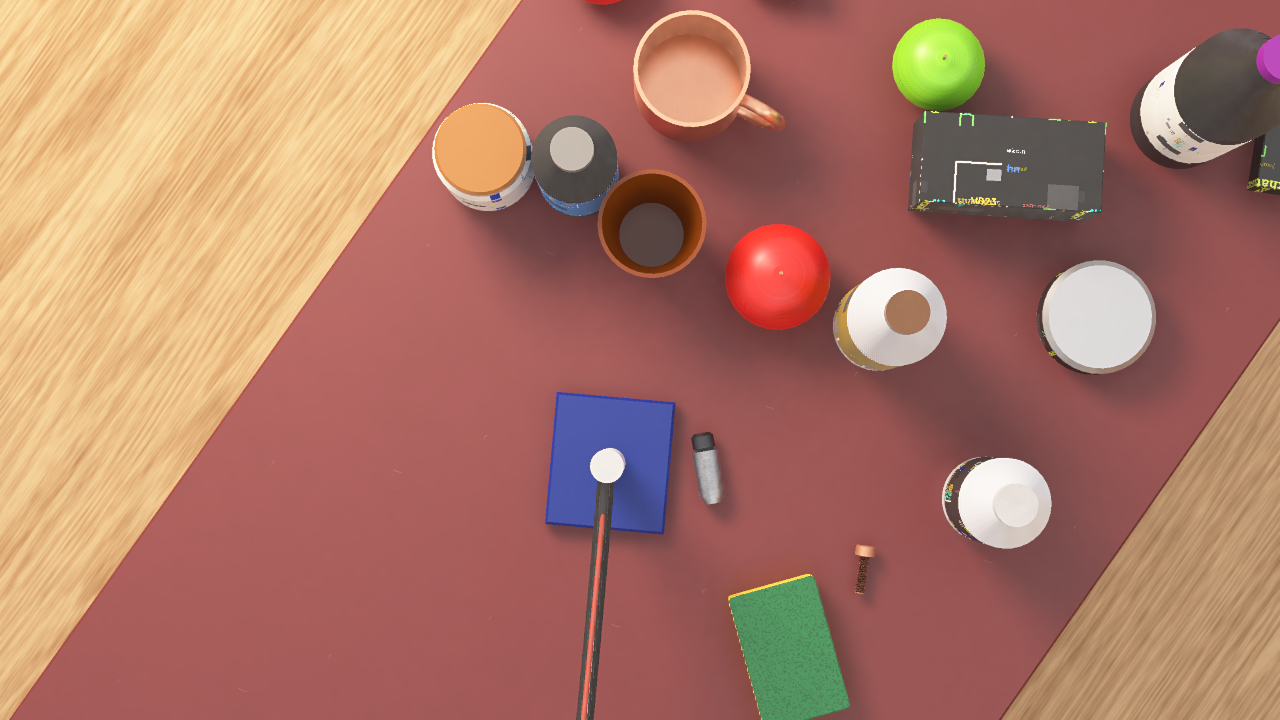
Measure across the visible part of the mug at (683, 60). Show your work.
Physical span ≈ 9.3 cm
Edges: (662, 19), (720, 131)
Apparent span = √((720 − 662)² + (131 − 19)²) = 126 px
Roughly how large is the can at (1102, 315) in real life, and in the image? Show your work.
Physical span ≈ 8.8 cm
Edges: (1040, 336), (1152, 299)
Apparent span = √((1152 − 1040)² + (336 − 299)²) = 118 px
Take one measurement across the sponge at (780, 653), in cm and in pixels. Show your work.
Physical span ≈ 6.5 cm
Edges: (746, 663), (831, 640)
Apparent span = √((831 − 746)² + (663 − 640)²) = 88 px
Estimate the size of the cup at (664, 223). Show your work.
Physical span ≈ 7.8 cm
Edges: (598, 223), (705, 223)
Apparent span = 705 − 598 = 107 px
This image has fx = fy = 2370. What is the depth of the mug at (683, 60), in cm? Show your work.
Depth = focal length × physical span ÷ apparent span = 2370 × 9.3 ÷ 126 = 174.9 cm
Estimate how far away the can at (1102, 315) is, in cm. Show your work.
Depth = focal length × physical span ÷ apparent span = 2370 × 8.8 ÷ 118 = 176.7 cm
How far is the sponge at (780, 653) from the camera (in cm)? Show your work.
Depth = focal length × physical span ÷ apparent span = 2370 × 6.5 ÷ 88 = 175.1 cm
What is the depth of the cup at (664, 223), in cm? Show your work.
Depth = focal length × physical span ÷ apparent span = 2370 × 7.8 ÷ 107 = 172.8 cm
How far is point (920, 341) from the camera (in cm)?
163.5
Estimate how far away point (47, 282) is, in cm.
242.5
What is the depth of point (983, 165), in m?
1.730
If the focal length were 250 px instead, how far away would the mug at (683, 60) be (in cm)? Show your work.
Depth = focal length × physical span ÷ apparent span = 250 × 9.3 ÷ 126 = 18.5 cm
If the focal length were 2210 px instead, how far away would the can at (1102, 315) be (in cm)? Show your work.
Depth = focal length × physical span ÷ apparent span = 2210 × 8.8 ÷ 118 = 164.8 cm
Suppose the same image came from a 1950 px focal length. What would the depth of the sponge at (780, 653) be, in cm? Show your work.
Depth = focal length × physical span ÷ apparent span = 1950 × 6.5 ÷ 88 = 144.0 cm
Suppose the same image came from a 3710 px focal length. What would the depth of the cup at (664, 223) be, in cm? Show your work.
Depth = focal length × physical span ÷ apparent span = 3710 × 7.8 ÷ 107 = 270.4 cm
